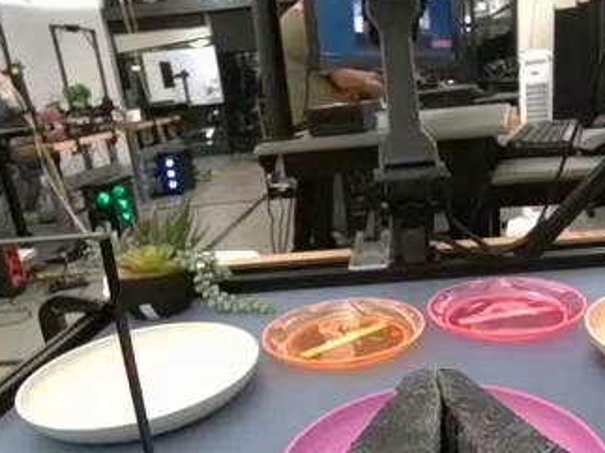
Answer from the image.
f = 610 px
<question>Could you tell me the side and height adjustment to line the gripper up with the magenta plate located at x=317, y=448, in centimeters?</question>
<answer>5.4 cm to the left, then 16.8 cm down</answer>
<question>If the end effector travels 40 cm straight along where it's pointed, does it stop short of the magenta plate located at x=317, y=448?</question>
<answer>No</answer>
